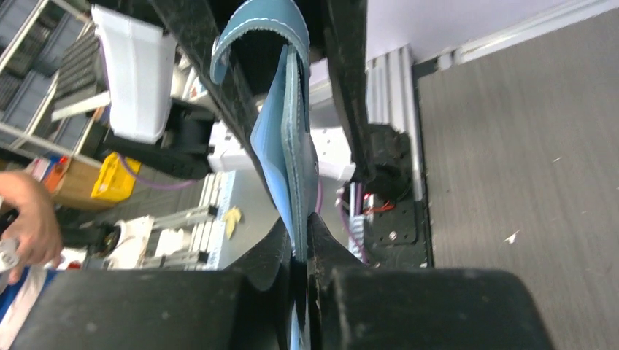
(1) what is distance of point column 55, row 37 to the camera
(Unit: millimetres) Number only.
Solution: 3203
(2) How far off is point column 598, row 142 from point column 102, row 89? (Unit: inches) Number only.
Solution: 28.1
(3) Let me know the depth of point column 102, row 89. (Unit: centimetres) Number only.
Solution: 50.5
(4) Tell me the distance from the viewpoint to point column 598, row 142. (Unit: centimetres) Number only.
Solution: 39.3
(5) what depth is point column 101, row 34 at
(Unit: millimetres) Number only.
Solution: 254
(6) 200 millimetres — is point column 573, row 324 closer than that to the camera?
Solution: nope
